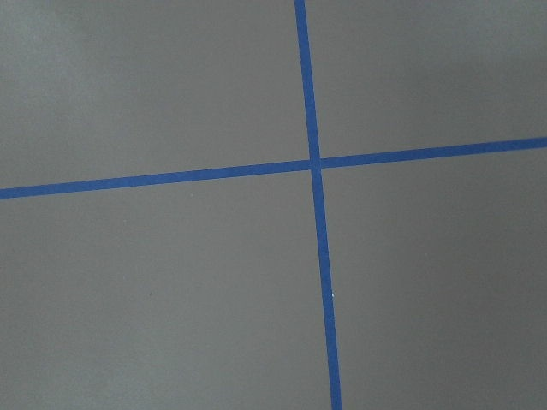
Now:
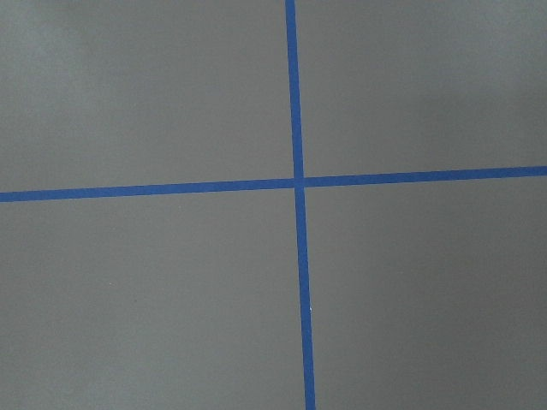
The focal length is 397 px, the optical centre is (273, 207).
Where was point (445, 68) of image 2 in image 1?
[465, 35]
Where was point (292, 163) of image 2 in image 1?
[307, 144]
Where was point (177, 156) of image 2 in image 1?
[186, 142]
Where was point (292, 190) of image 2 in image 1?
[308, 172]
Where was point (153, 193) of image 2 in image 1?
[163, 181]
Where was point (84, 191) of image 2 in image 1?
[91, 183]
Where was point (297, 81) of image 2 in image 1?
[308, 57]
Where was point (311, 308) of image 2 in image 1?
[333, 294]
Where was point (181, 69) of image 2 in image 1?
[185, 50]
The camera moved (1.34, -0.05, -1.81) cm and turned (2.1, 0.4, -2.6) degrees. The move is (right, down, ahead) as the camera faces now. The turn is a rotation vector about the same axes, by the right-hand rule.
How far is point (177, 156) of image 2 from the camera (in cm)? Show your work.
In image 1: (186, 142)
Lens distortion: small
With the camera's turn undone = (186, 142) rotated by (-2.1, -0.4, 2.6) degrees = (186, 153)
Parallax in x = 186 - 177 = 9 px, too small to triangulate
Estimated depth ≈ 41.2 cm
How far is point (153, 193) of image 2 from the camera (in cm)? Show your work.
In image 1: (163, 181)
Lens distortion: small
With the camera's turn undone = (163, 181) rotated by (-2.1, -0.4, 2.6) degrees = (161, 191)
Parallax in x = 161 - 153 = 8 px, too small to triangulate
Estimated depth ≈ 41.2 cm
